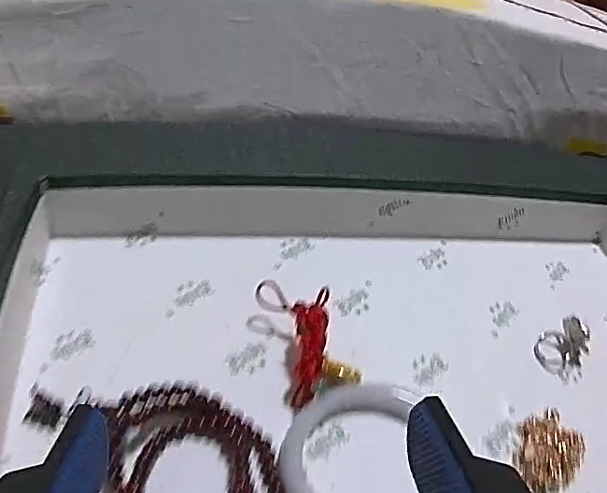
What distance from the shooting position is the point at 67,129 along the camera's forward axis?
400 millimetres

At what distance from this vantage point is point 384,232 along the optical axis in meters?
0.30

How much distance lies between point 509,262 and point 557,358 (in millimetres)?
68

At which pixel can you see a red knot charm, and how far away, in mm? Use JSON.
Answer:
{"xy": [311, 341], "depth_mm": 217}

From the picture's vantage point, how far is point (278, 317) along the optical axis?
0.818ft

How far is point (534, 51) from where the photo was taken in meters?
0.47

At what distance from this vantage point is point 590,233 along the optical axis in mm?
328

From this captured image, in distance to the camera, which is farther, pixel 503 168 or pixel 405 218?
pixel 503 168

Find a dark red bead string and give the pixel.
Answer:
(195, 485)

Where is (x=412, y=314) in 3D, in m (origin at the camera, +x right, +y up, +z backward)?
(0.051, -0.031, -0.263)

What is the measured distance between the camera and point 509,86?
476 millimetres

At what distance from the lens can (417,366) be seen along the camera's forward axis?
0.24 metres

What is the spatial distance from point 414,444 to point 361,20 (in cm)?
39.4

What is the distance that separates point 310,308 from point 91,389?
92mm

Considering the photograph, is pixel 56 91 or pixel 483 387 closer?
pixel 483 387

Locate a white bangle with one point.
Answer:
(359, 474)

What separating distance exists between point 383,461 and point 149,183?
16.4cm

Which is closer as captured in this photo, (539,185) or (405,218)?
(405,218)

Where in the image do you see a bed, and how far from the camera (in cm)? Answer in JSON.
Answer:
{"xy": [157, 17], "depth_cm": 41.3}

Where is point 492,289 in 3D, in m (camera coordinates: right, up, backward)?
(0.098, -0.022, -0.284)

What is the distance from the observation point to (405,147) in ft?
1.42
